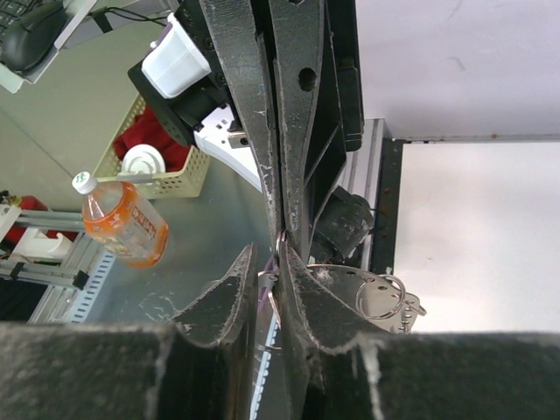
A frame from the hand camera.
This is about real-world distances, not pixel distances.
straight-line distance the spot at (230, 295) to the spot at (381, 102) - 68.1 cm
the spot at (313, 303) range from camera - 8.9 cm
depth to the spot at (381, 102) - 70.5 cm
